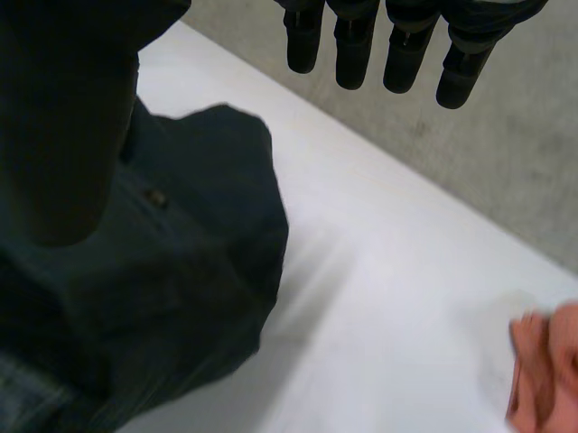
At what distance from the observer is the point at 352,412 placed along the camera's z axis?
30.5 cm

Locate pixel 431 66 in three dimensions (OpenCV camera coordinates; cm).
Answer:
(24.8, -25.2, 60.3)

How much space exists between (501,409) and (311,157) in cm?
39.5

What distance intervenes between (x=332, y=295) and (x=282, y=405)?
12.6 cm

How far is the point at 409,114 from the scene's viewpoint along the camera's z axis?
65.0cm

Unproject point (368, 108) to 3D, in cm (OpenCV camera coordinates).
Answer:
(15.8, -20.1, 68.1)

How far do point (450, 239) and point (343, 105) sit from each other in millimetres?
333

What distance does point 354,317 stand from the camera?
36.9 cm

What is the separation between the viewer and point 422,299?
1.375 ft

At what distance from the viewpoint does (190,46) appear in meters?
0.679

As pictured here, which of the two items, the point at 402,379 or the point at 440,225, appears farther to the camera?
the point at 440,225

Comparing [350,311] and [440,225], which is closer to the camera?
[350,311]

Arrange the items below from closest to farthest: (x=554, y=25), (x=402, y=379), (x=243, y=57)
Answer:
(x=402, y=379), (x=554, y=25), (x=243, y=57)

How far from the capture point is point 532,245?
637 mm

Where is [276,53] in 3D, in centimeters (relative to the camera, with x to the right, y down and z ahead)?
(-1.8, -32.6, 72.3)

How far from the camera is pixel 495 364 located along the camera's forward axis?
39.9 centimetres

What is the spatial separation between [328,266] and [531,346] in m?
0.258

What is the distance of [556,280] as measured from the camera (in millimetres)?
579

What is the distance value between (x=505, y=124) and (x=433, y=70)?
147 millimetres

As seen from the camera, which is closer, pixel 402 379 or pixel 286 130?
pixel 402 379

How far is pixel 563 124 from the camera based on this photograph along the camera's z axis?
545mm

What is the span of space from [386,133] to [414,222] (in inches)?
9.23

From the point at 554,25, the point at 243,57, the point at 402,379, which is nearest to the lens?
the point at 402,379
